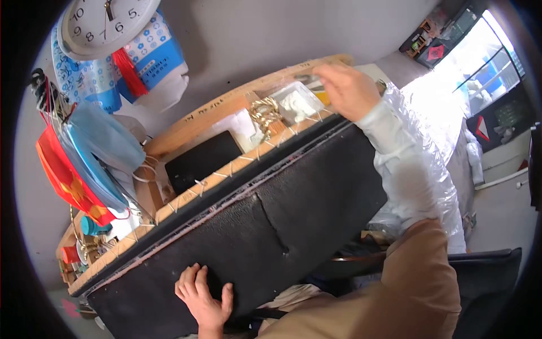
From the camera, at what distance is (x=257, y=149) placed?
0.275 m

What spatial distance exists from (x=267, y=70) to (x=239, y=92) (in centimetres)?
27.1

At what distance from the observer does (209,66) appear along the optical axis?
386 millimetres

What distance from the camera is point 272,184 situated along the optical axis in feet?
1.132

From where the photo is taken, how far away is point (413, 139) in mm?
218

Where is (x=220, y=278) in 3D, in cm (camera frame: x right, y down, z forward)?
(-12.0, 22.7, 28.5)

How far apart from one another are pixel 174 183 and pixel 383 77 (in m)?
0.997

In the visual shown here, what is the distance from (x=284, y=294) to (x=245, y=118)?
1.677ft

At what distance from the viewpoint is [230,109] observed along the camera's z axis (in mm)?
334

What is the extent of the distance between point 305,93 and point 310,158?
0.158 meters

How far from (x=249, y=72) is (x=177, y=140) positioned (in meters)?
0.340

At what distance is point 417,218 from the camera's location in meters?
0.223

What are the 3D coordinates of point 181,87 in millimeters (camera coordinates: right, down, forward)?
(-187, -150, 267)

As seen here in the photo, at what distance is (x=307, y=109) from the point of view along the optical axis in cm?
40.1

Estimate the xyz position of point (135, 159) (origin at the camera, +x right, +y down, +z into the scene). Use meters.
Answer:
(-0.233, -0.012, 0.209)

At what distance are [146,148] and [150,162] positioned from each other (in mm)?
32

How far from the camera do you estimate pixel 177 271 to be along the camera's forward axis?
0.268 m

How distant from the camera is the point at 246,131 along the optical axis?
0.371 metres
